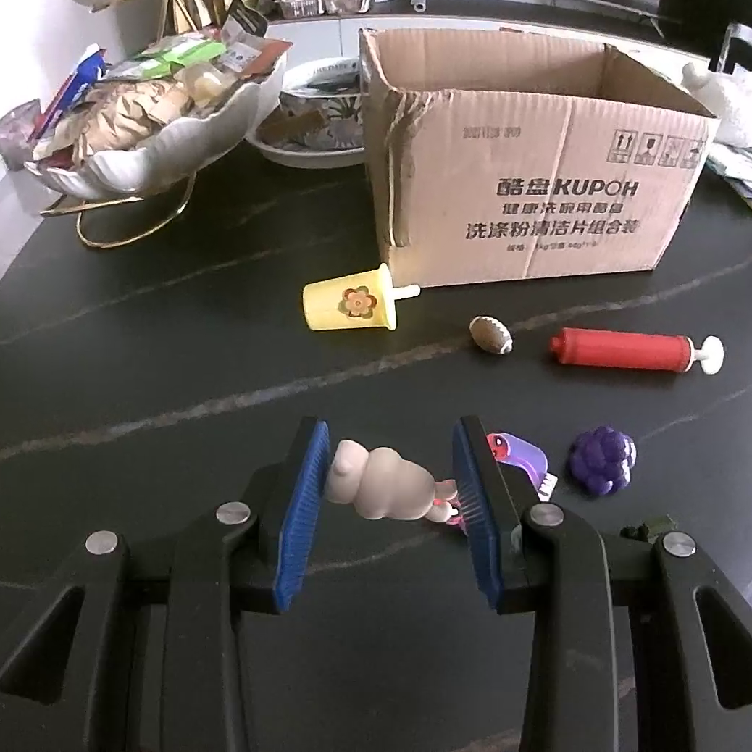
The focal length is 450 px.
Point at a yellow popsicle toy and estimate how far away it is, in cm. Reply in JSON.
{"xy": [361, 299], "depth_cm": 27.7}
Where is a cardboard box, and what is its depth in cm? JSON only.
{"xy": [522, 156], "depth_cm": 24.0}
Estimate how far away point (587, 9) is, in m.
1.299
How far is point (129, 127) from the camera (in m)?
0.285
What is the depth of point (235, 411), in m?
0.261
